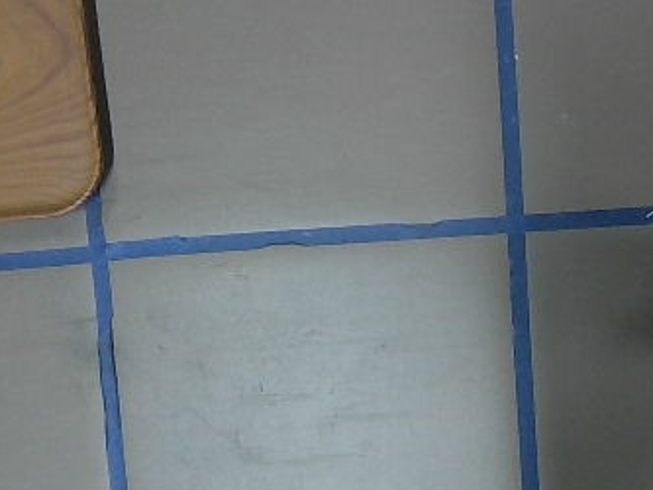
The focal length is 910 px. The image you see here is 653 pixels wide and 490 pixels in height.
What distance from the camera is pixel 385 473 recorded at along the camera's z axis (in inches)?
20.52

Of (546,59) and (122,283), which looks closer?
(546,59)

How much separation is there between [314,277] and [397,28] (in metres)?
0.147

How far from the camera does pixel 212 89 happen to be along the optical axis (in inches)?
20.61

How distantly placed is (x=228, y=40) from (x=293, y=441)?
0.764 feet

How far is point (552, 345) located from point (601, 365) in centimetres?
3.0

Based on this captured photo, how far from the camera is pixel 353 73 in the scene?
0.511 meters

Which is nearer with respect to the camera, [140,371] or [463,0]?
[463,0]

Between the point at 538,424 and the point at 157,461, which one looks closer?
the point at 538,424

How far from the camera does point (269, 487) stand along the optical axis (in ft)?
1.745

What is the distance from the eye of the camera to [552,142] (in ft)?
1.629

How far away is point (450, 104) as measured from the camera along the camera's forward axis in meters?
0.504

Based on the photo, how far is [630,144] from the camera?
0.490 meters

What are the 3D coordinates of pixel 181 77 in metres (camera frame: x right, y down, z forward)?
(-0.081, -0.095, 0.526)

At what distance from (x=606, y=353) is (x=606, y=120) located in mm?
131

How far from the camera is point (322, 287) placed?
0.520 meters

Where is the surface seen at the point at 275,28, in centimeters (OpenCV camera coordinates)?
(-2.8, -12.1, 51.6)

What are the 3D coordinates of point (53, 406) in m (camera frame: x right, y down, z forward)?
(-0.160, 0.095, 0.548)

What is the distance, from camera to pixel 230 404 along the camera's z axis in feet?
1.747

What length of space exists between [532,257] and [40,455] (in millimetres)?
312

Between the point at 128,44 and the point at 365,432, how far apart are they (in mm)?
260
